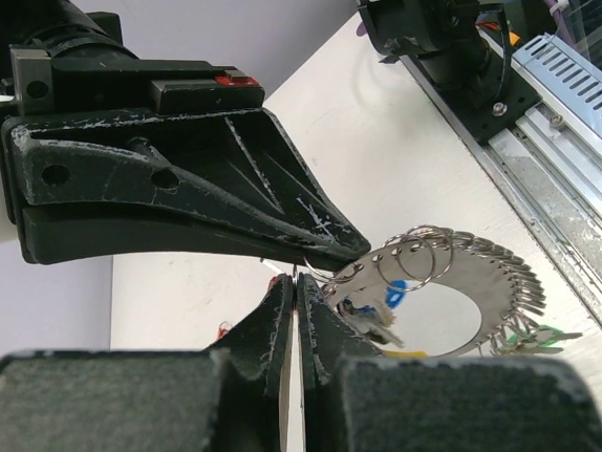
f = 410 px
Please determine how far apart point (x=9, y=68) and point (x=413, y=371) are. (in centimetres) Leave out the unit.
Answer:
22.4
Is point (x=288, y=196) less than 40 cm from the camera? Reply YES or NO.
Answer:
YES
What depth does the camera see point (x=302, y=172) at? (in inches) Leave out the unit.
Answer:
6.9
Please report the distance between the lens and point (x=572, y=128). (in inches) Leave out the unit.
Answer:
14.7
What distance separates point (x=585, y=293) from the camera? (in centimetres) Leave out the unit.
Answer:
32.0
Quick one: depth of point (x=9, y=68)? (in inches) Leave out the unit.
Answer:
7.3
